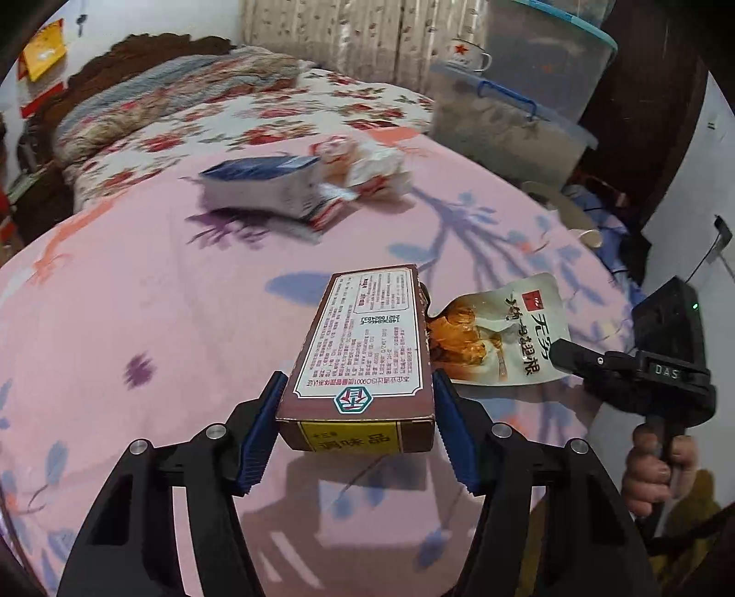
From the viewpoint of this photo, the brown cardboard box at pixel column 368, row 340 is 11 centimeters away.
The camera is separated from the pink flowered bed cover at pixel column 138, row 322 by 17 centimeters.
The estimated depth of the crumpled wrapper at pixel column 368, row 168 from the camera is 27 centimeters.
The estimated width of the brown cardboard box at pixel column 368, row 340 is 5 centimeters.
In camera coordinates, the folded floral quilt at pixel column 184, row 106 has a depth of 87 centimeters.
